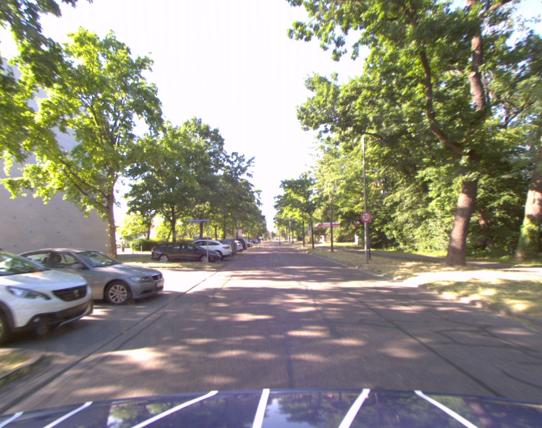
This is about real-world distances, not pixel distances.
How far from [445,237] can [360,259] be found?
286 inches

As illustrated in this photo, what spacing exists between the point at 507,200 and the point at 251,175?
2846 centimetres

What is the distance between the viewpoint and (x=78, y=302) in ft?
16.7

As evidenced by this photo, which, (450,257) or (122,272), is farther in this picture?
(450,257)

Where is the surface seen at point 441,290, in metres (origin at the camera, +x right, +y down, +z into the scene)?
(5.09, 2.30, 8.72)

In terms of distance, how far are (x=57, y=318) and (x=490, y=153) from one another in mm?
21802

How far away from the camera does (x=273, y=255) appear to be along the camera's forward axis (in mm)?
27905

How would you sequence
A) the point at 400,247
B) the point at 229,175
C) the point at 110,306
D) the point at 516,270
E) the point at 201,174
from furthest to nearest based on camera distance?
the point at 229,175 > the point at 400,247 > the point at 201,174 > the point at 516,270 > the point at 110,306

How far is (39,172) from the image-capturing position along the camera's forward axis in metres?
16.2

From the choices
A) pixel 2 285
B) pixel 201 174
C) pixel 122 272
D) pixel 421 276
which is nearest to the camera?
pixel 2 285

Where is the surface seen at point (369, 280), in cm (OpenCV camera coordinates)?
(399, 269, 1174)

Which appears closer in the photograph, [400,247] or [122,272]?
[122,272]

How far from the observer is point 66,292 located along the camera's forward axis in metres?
4.94

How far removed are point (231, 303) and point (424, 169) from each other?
850 inches

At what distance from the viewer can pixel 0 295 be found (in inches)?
167

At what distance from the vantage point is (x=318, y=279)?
1198 cm

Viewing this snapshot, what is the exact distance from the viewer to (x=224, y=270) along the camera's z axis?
1613cm

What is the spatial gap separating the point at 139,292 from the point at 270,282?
5.24 metres

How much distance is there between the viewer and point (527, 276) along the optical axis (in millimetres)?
10680

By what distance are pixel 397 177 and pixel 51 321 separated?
80.9 ft

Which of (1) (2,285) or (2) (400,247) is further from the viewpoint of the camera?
(2) (400,247)

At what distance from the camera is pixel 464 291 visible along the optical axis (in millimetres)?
8086

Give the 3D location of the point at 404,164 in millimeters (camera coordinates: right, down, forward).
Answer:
(9566, -3491, 21789)
